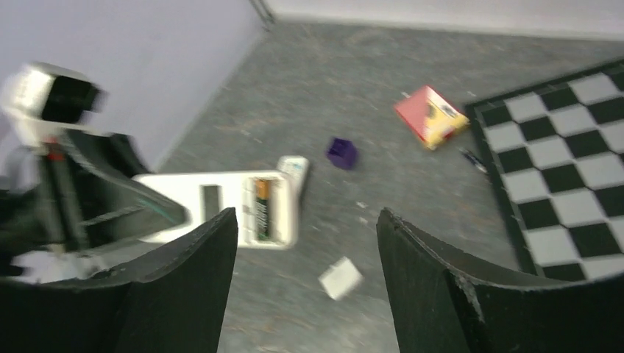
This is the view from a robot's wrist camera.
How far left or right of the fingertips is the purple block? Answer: That's 0.047 metres to the right.
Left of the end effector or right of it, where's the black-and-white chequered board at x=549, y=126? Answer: I'd say right.
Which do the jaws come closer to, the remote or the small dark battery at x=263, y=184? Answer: The small dark battery sits closer.
